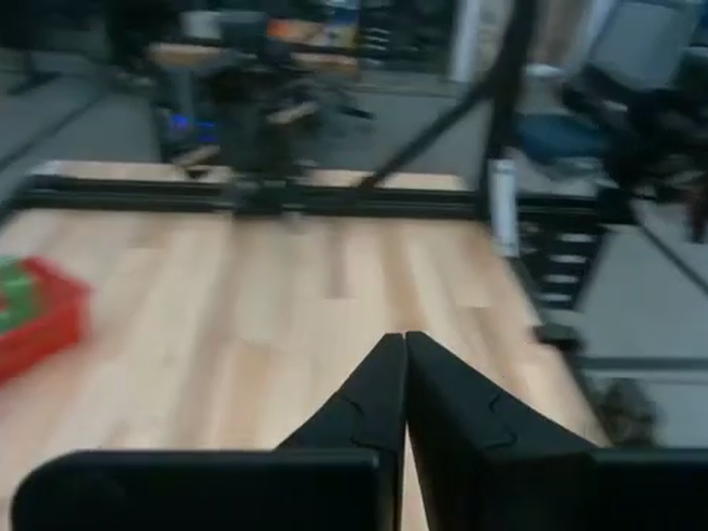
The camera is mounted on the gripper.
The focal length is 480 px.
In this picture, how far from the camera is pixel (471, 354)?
536 mm
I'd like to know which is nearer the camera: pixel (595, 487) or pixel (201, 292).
pixel (595, 487)
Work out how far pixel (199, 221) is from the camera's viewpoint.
755 mm
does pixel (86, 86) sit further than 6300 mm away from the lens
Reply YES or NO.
NO
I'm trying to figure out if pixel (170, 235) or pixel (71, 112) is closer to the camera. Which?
pixel (170, 235)
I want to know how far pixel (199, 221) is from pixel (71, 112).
3241 mm
